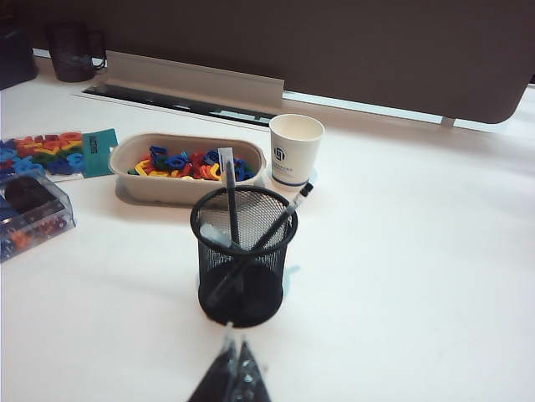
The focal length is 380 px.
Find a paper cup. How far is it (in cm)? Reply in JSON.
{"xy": [290, 158], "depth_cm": 48.5}
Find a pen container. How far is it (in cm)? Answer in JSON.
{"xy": [240, 284], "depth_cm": 31.7}
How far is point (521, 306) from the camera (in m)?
0.393
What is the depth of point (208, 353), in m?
0.324
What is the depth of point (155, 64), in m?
0.756
